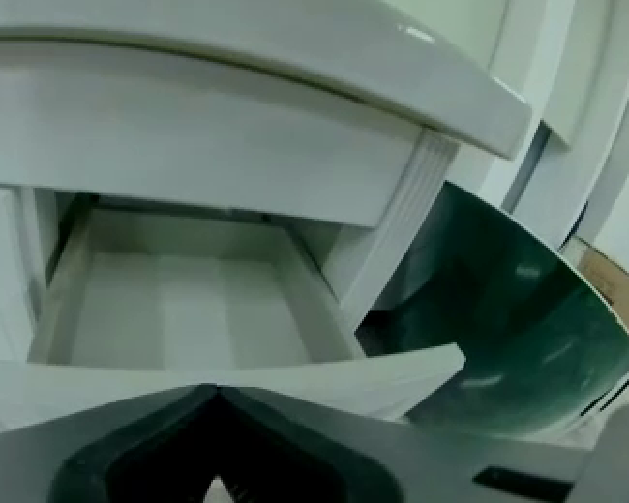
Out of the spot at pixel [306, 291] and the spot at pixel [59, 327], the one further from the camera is the spot at pixel [306, 291].
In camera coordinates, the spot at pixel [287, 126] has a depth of eighteen centimetres.
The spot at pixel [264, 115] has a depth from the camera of seventeen centimetres.
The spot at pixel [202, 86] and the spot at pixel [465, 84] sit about seventeen centimetres from each other.
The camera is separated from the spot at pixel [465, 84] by nineteen centimetres.
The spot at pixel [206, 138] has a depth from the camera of sixteen centimetres.
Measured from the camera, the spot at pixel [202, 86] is fourteen centimetres away.
